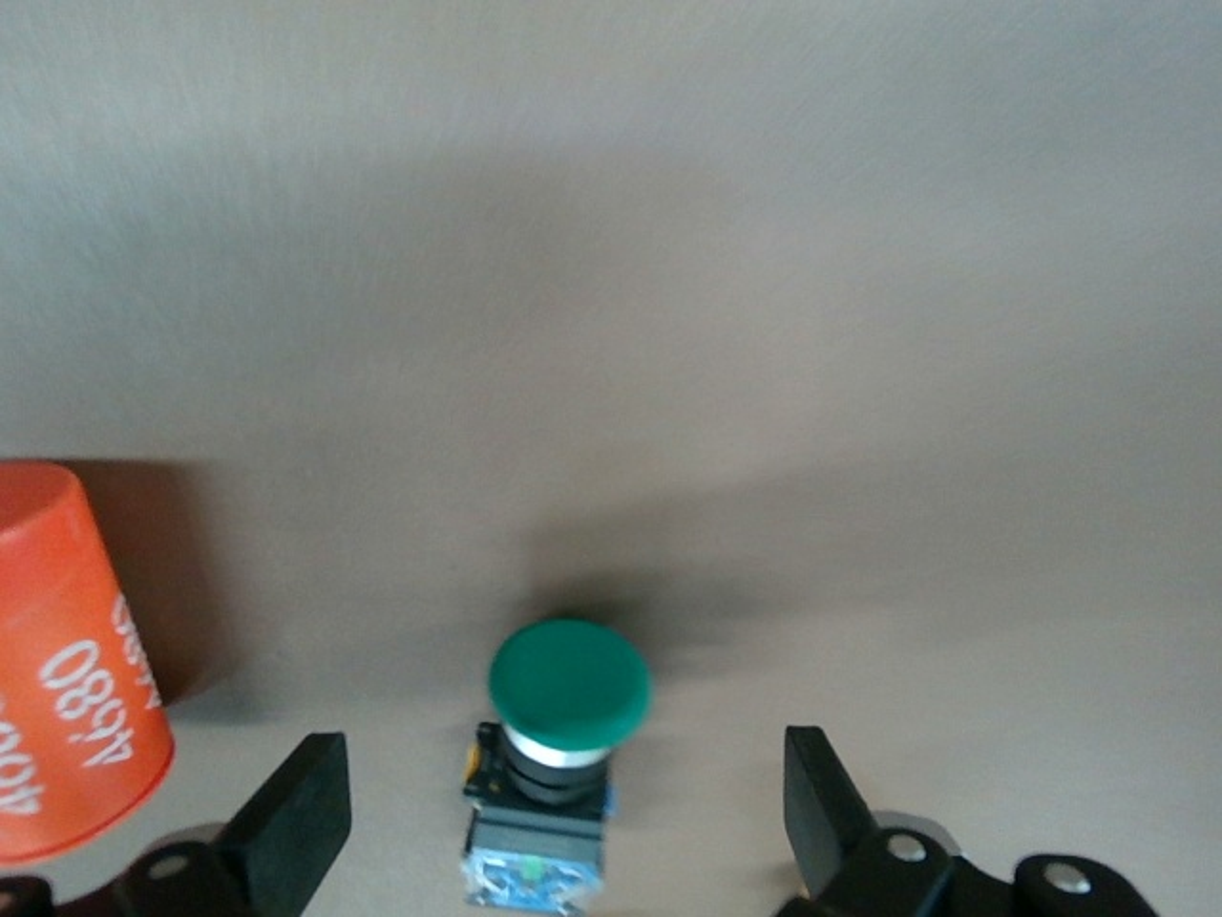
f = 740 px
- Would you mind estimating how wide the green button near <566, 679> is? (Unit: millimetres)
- 38 mm.
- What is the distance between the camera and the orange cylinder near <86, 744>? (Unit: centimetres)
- 16.7 cm.
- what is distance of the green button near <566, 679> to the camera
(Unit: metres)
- 0.175 m.
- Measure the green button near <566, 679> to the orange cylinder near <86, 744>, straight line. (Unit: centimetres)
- 11.0 cm.
